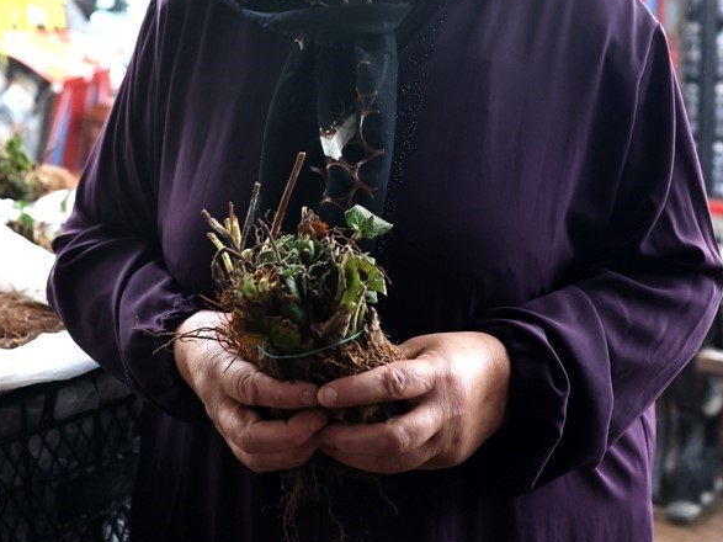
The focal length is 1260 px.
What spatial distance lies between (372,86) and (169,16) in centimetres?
37

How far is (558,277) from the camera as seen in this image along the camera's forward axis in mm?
1494

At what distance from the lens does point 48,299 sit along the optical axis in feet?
5.72

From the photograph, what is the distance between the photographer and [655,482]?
14.2ft

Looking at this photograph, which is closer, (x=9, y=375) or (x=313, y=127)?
(x=313, y=127)

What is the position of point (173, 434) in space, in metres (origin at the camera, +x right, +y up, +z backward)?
(-0.25, -0.21, -1.65)

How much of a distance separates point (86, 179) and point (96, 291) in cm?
21

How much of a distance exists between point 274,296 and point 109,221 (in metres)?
0.56

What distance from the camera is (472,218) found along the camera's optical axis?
1.42 meters

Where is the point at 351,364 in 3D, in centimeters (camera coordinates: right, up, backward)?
(-1, -9, -124)

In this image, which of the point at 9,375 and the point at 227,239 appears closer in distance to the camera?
the point at 227,239

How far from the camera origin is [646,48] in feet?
4.97

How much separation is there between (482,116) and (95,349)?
22.8 inches

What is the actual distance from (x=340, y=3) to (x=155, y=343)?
0.45 meters

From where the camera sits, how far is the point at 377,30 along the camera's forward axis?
1.44 m

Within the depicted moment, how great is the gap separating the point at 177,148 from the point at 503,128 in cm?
43

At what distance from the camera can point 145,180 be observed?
66.8 inches

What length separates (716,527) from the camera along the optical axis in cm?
422

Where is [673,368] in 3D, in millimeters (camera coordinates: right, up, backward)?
(362, -111, -1522)

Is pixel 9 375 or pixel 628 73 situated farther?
pixel 9 375

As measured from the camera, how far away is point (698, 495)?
433 cm
